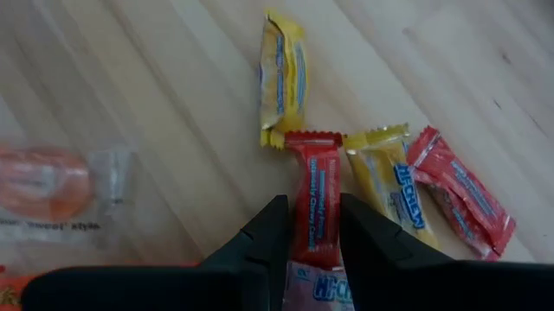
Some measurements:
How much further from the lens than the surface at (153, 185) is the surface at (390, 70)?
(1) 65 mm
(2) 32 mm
(2) 32 mm
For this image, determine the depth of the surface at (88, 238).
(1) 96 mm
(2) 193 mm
(1) 96 mm
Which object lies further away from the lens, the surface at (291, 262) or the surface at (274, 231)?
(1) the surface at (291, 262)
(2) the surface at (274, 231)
(1) the surface at (291, 262)
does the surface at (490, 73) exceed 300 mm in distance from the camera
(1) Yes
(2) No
(2) No
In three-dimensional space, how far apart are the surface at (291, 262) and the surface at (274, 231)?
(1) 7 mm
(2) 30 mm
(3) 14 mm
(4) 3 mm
(2) 30 mm
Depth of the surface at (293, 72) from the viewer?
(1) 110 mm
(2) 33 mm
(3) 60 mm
(1) 110 mm
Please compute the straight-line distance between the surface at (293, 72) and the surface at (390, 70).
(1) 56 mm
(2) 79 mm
(1) 56 mm
